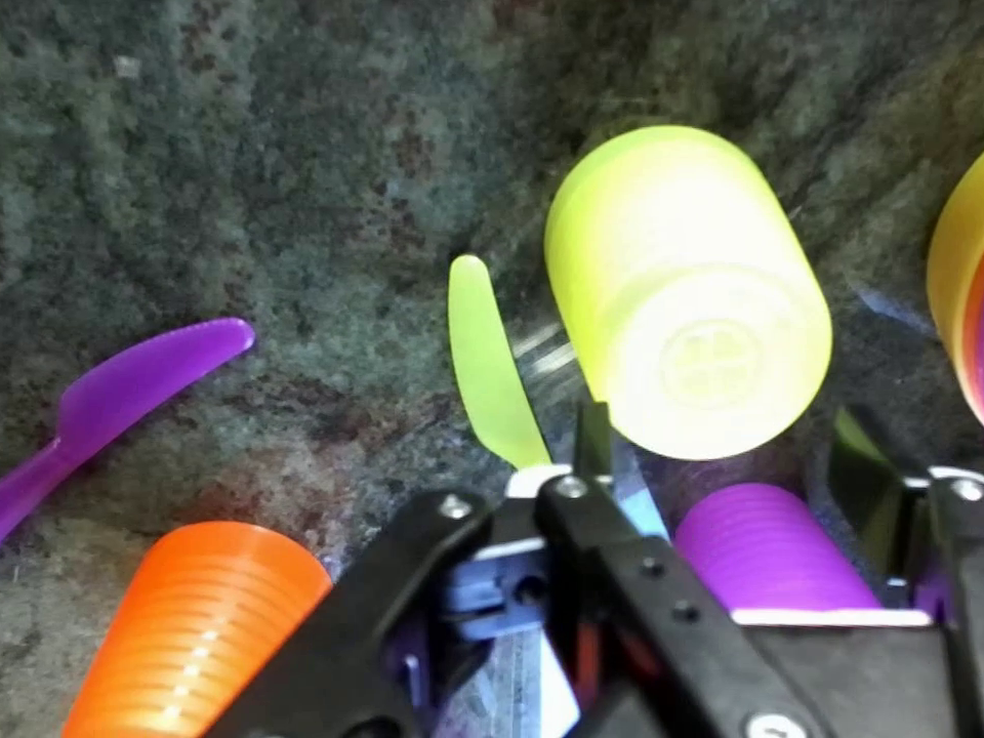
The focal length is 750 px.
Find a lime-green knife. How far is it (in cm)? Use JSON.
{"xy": [492, 393], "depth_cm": 26.5}
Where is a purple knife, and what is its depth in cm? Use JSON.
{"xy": [128, 385], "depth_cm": 25.5}
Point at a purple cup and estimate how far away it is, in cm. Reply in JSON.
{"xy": [752, 541], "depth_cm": 25.3}
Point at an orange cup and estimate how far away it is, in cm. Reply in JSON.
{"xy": [229, 585], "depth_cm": 26.6}
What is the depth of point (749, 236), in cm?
16.9
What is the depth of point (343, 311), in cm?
24.9
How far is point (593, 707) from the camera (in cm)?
8.4
